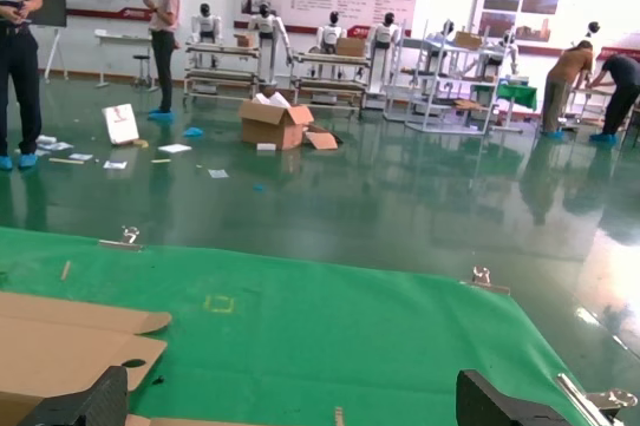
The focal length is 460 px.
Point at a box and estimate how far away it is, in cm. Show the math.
Position in the image: (266, 123)
Opposite edges: (242, 123), (302, 128)
Size in pixels = √((302 - 242)² + (128 - 123)²) = 60 px
True size ≈ 58.5 cm
Distance from the camera = focal length × true size / size in pixels = 460 × 58.5 / 60 = 448.5 cm
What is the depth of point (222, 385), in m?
0.486
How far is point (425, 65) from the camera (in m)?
5.251
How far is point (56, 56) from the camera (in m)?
6.240
